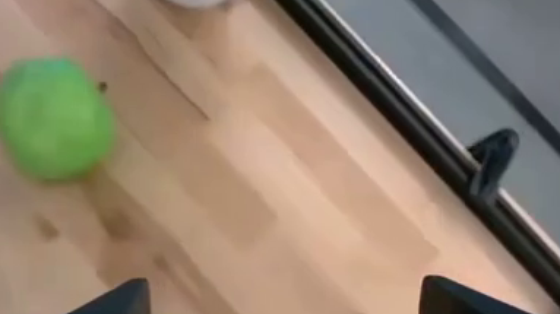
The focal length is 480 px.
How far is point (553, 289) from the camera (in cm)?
40.6
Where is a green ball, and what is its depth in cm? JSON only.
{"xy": [50, 114], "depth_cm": 28.5}
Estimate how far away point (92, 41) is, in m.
0.380
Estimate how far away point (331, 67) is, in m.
0.424
